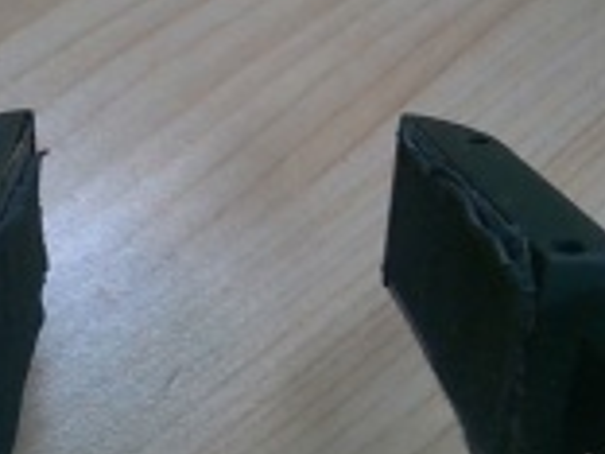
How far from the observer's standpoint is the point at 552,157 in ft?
0.533

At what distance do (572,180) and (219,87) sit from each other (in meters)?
0.066

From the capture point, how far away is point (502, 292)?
0.278 feet

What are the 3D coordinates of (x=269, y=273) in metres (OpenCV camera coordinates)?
(-0.006, 0.007, 0.136)

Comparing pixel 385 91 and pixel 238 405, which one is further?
pixel 385 91

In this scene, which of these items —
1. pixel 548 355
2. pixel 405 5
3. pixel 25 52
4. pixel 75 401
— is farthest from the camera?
pixel 405 5

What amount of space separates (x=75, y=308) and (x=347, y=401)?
43 mm

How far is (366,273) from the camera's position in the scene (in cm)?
14.1

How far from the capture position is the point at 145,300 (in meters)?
0.128

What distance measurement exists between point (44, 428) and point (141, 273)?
0.091 ft

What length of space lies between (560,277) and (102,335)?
0.227ft

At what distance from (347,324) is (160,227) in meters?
0.033

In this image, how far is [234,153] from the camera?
0.470 feet

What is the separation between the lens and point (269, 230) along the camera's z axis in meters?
0.139

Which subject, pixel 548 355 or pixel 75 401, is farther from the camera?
pixel 75 401

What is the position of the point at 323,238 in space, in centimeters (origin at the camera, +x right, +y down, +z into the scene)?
(0.3, 0.2, 14.1)

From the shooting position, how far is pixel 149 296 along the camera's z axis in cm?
12.8

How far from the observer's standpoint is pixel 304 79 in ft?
0.504

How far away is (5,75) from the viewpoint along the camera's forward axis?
5.37 inches

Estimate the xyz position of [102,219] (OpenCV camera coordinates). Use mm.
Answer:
(-32, -1, 131)

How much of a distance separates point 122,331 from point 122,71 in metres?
0.047

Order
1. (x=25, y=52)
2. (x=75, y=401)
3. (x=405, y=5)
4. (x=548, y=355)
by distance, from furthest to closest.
(x=405, y=5) > (x=25, y=52) > (x=75, y=401) > (x=548, y=355)

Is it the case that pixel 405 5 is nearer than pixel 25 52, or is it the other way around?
pixel 25 52
